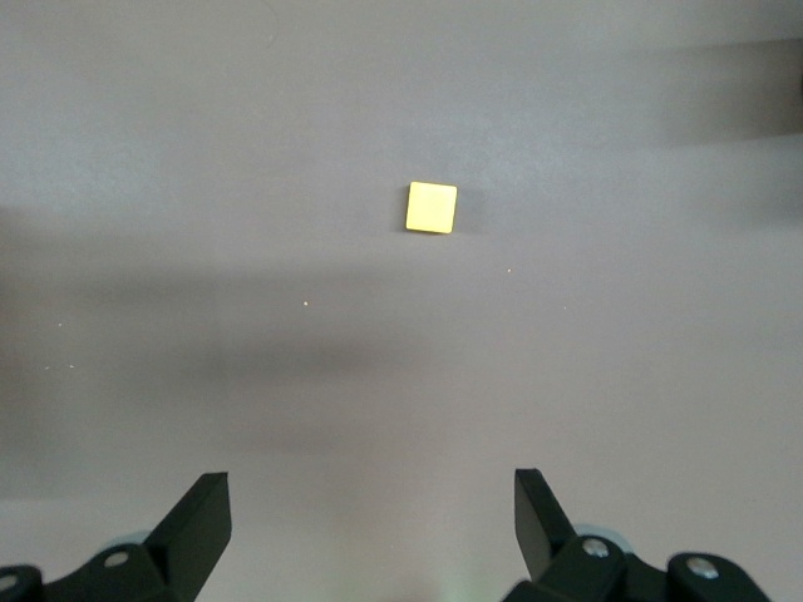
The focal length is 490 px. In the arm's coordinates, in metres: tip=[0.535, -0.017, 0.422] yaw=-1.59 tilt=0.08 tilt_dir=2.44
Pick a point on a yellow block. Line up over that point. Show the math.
Yellow block: at (430, 210)
Going straight down, the gripper lands at: (409, 289)
Offset right in the image ≈ 0.024 m
Offset up in the image ≈ 0.092 m
Image right, in the arm's axes = (cos(yaw), sin(yaw)) = (cos(-1.59), sin(-1.59)) = (-0.019, -1.000)
Image up, in the arm's axes = (-sin(yaw), cos(yaw)) = (1.000, -0.019)
Move = offset right × image right + offset up × image up = 0.024 × (-0.019, -1.000) + 0.092 × (1.000, -0.019) = (0.092, -0.026) m
Target = tip + move = (0.535, -0.017) + (0.092, -0.026) = (0.627, -0.043) m
Length of the move = √(0.092² + (-0.026)²) = 0.096 m
Lined up to begin with (within 0.02 m)? 0.096 ≥ 0.02, so no
